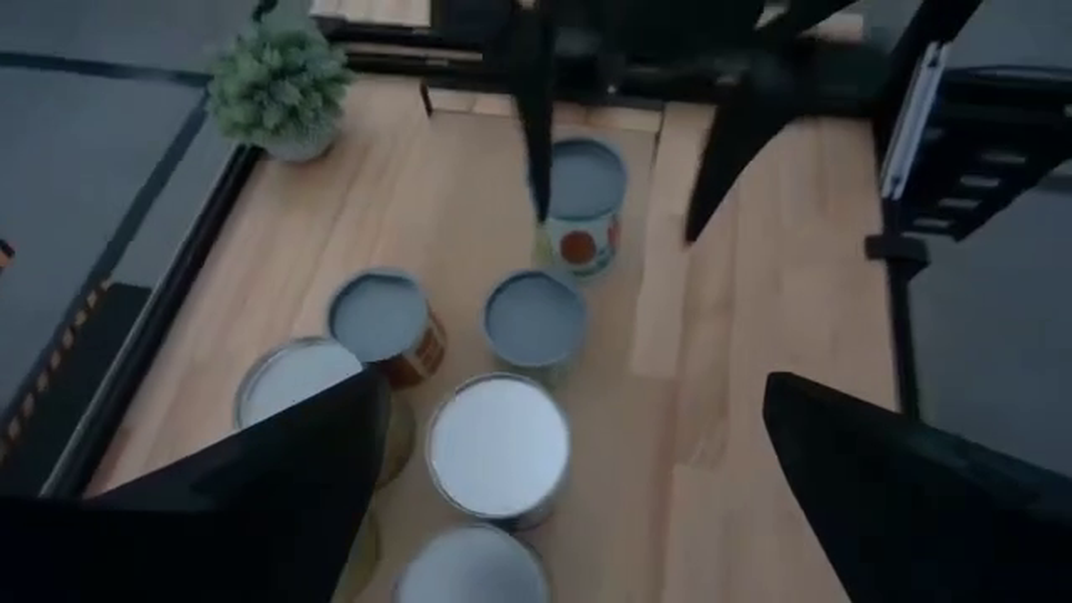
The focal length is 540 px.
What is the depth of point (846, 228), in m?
0.575
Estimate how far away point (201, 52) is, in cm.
203.5
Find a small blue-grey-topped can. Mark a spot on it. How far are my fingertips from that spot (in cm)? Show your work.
Where the fingertips would meet: at (589, 401), depth ~ 11.0 cm
Small blue-grey-topped can: at (533, 307), depth ~ 33.4 cm
Forward = object depth - fingertip depth = 33.4 - 11.0 = 22.4 cm
Right of the fingertips ~ -1.4 cm
Down from the fingertips ~ -1.9 cm
Straight-line distance = sqrt(forward**2 + right**2 + down**2) = sqrt(22.4**2 + (-1.4)**2 + (-1.9)**2) = 22.5 cm
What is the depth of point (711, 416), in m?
0.498
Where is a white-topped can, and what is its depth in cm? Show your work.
Position in the image: (474, 566)
Edge pixels: (409, 563), (540, 563)
Apparent span = 540 - 409 = 131 px
Real span ~ 5.7 cm
Depth = focal length * real span / apparent span = 540 * 5.7 / 131 = 23.5 cm
